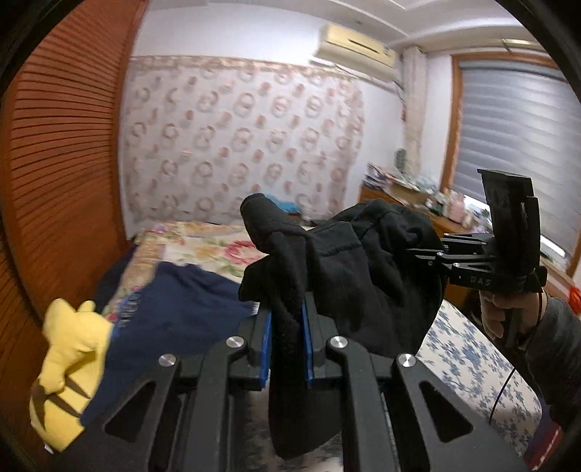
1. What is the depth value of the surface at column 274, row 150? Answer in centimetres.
Maybe 186.3 cm.
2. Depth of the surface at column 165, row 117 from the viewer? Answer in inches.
I'd say 56.4 in.
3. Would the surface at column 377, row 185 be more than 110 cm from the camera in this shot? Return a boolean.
true
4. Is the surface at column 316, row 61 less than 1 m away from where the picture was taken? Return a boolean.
false
